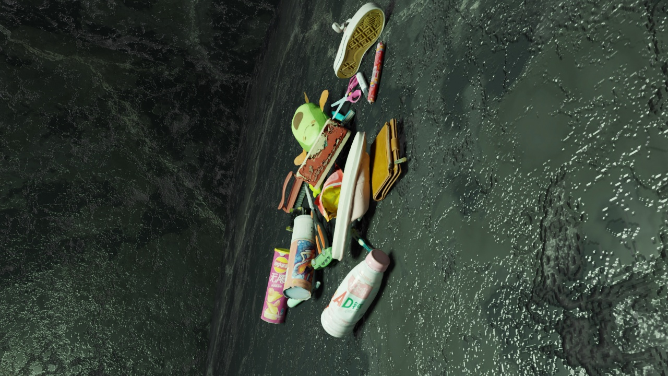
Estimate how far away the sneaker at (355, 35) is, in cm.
118.9
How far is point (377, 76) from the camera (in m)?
1.086
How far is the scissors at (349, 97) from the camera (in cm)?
123.9
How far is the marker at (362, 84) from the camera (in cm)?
116.0
